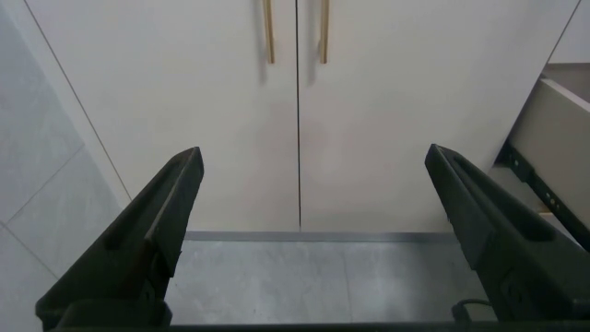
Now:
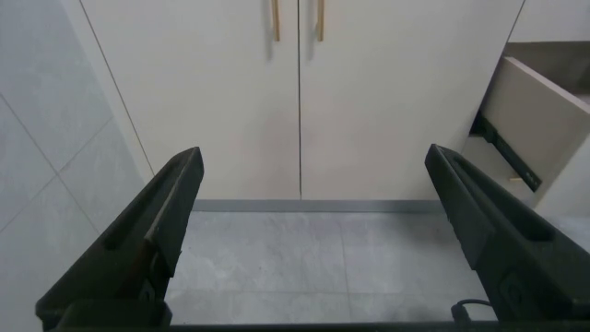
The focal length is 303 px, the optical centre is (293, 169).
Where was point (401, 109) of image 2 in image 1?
[416, 137]
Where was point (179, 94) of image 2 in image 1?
[158, 121]
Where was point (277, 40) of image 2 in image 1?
[271, 61]
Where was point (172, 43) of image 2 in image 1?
[147, 64]
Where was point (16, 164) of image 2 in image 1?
out of view
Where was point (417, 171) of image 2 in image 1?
[431, 202]
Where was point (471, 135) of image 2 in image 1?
[497, 164]
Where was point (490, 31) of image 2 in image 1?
[527, 50]
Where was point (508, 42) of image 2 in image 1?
[548, 63]
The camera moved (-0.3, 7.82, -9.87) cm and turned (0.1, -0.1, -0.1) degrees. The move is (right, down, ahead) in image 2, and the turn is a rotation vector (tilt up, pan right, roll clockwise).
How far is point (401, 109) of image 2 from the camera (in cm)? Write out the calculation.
In image 1: (416, 137)
Lens distortion: small
Corrected for the turn = (416, 137) rotated by (-0.1, 0.1, 0.1) degrees = (417, 138)
Disparity in y = 138 − 109 = 29 px
Pixels from centre = 138 − 169 = -31 px
Depth = (focal length × move down − pixels from centre × move ahead) ÷ disparity = (303 × 7.82 − (-31) × (-9.87)) ÷ 29 = (2369.46 − 305.97) ÷ 29 = 2063.49 ÷ 29 = 71.2 cm
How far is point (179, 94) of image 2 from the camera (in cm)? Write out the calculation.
In image 1: (158, 121)
Lens distortion: small
Corrected for the turn = (158, 121) rotated by (-0.1, 0.1, 0.1) degrees = (159, 121)
Disparity in y = 121 − 94 = 27 px
Pixels from centre = 121 − 169 = -48 px
Depth = (focal length × move down − pixels from centre × move ahead) ÷ disparity = (303 × 7.82 − (-48) × (-9.87)) ÷ 27 = (2369.46 − 473.76) ÷ 27 = 1895.7 ÷ 27 = 70.2 cm
